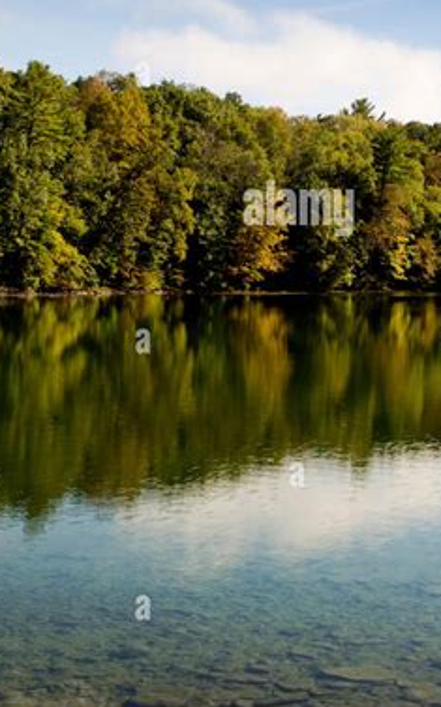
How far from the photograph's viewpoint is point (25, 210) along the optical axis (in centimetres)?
6776

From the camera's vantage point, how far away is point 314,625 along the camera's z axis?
1184cm

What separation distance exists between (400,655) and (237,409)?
50.5 feet

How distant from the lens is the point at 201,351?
3885 cm

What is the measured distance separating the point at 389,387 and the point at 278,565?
683 inches

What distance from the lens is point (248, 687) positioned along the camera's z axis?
401 inches

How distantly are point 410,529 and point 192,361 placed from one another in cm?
2044

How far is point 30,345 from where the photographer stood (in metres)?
39.3

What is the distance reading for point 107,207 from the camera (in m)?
76.2

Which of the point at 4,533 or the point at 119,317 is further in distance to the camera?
the point at 119,317

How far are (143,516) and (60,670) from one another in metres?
5.71

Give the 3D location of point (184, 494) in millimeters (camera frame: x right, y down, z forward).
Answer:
(-521, 2084, 17743)

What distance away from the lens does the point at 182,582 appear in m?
13.4

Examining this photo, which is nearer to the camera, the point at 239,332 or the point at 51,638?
the point at 51,638

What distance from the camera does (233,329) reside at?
162 feet

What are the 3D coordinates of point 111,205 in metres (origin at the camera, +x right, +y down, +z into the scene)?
(-7.09, -9.67, 76.35)

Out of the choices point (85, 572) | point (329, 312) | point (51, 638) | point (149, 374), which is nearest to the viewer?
point (51, 638)

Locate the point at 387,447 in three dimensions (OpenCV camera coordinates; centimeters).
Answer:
(315, 176, 2211)

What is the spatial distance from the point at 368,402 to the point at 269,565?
14465 millimetres

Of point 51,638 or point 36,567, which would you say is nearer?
point 51,638

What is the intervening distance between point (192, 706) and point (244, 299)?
67.8m

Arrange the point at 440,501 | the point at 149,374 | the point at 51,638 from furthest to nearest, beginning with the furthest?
the point at 149,374 → the point at 440,501 → the point at 51,638

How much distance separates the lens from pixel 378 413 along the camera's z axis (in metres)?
26.4
